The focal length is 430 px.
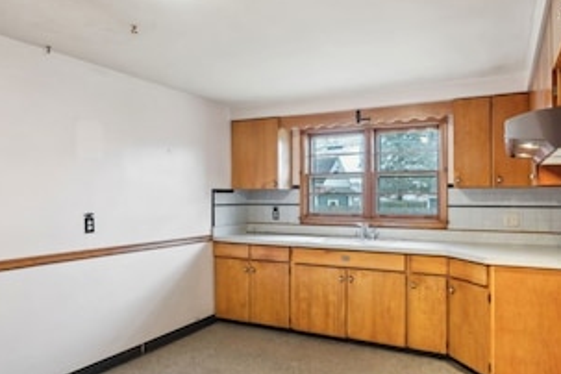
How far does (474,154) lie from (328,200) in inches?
58.5

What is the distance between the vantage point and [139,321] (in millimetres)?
3441

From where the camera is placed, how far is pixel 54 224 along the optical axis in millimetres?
2907

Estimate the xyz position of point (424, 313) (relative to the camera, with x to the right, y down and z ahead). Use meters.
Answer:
(1.11, 0.97, 3.09)

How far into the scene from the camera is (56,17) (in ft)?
7.81

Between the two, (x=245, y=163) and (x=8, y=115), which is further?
(x=245, y=163)

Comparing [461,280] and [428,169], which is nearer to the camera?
[461,280]

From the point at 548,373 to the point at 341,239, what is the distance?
197 cm

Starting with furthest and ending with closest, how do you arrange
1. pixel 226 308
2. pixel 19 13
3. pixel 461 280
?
pixel 226 308, pixel 461 280, pixel 19 13

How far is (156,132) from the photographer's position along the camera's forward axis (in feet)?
12.0

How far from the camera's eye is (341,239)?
394cm

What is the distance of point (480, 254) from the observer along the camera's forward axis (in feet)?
9.10

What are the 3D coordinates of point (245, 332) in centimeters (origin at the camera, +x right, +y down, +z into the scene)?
(-28, 133, 386)

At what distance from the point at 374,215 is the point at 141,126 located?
7.05 ft

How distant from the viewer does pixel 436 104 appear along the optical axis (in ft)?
11.4

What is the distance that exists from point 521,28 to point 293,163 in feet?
7.86

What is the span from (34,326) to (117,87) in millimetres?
1725

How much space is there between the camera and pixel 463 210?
3.48 meters

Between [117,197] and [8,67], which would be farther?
[117,197]

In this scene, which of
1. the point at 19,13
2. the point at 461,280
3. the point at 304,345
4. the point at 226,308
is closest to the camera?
the point at 19,13

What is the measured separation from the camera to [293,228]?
4.36 m

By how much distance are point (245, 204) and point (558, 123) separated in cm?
348

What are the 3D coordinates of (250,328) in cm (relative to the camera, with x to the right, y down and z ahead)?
(-24, 133, 395)
